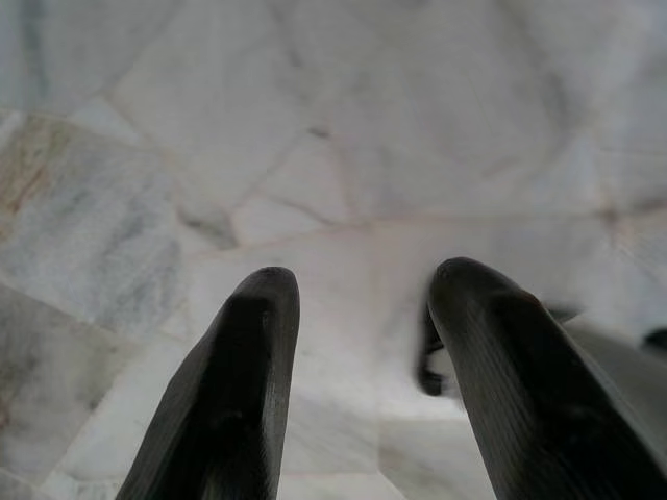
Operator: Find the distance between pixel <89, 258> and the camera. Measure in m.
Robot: 0.759 m
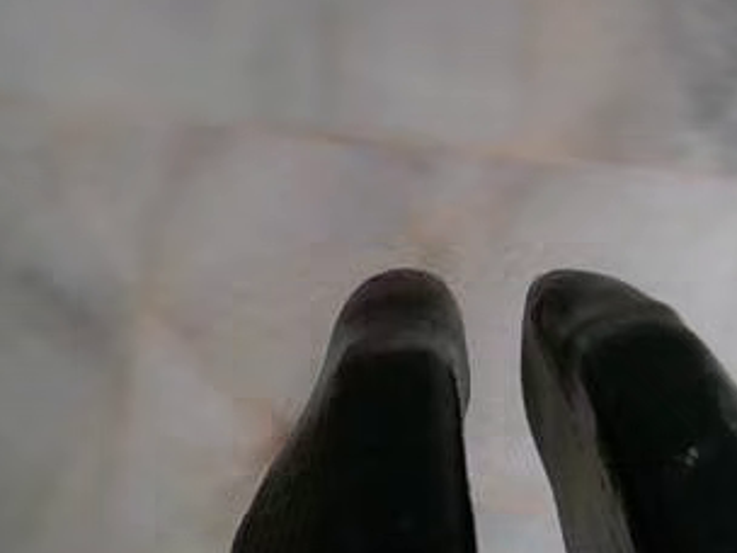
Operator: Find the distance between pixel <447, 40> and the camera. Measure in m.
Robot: 0.741 m
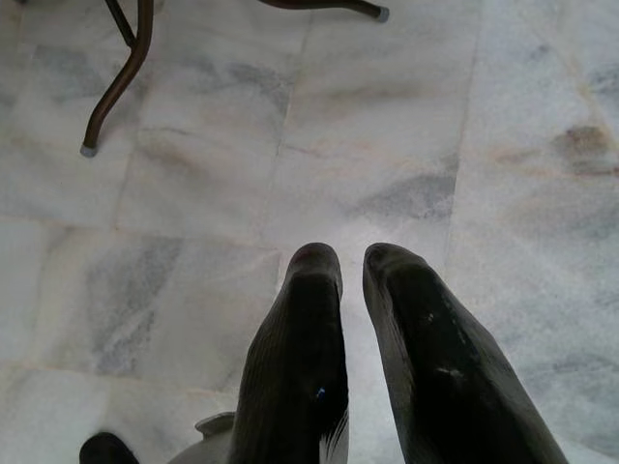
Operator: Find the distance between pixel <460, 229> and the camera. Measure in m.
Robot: 0.687 m
